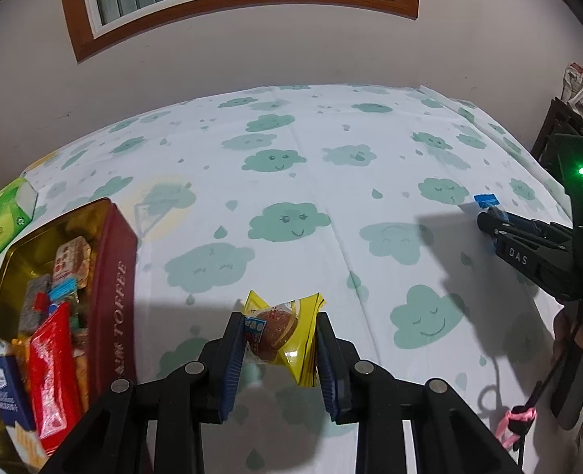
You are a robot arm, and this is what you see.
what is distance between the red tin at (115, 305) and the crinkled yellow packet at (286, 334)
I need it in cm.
It comes to 12.2 centimetres.
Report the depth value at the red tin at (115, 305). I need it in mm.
136 millimetres.
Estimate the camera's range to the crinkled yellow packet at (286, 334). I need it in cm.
It's 10.2 centimetres away.
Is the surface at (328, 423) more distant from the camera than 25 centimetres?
no
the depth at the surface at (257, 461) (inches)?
I'd say 4.0 inches.
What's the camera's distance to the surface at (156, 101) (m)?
It's about 0.919 metres away.
